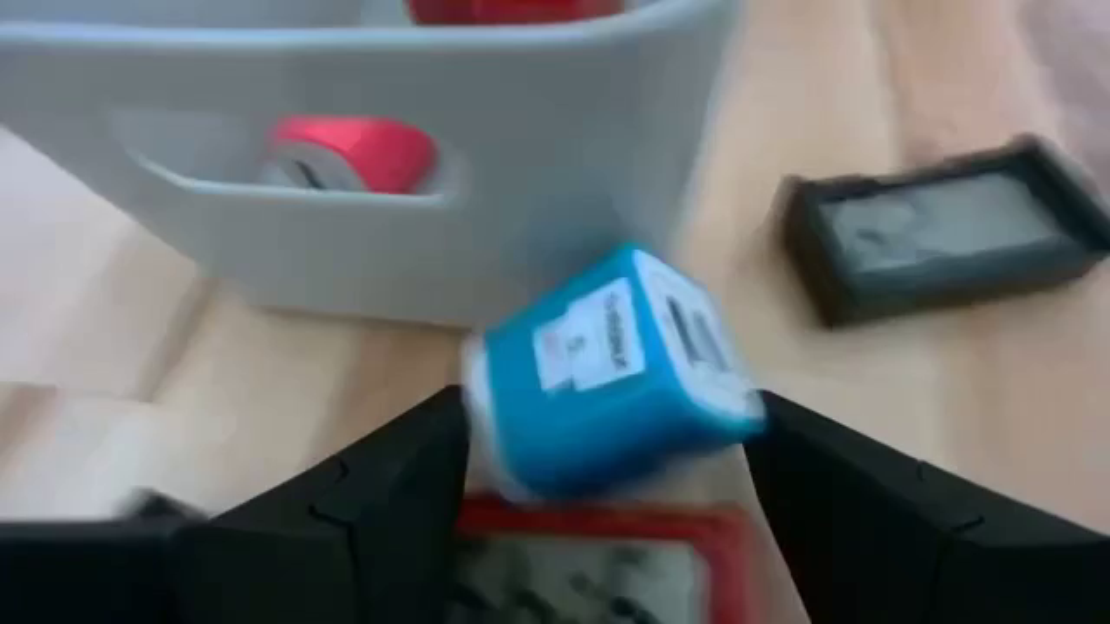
Looking at the picture, what's the actual width of the blue charger?
(A) 88 mm
(B) 142 mm
(C) 55 mm
(D) 34 mm
Answer:
D
distance camera the blue charger
(A) 54 mm
(B) 207 mm
(C) 85 mm
(D) 133 mm
Answer:
C
Actual length of the blue charger, please.
(A) 48 mm
(B) 24 mm
(C) 34 mm
Answer:
A
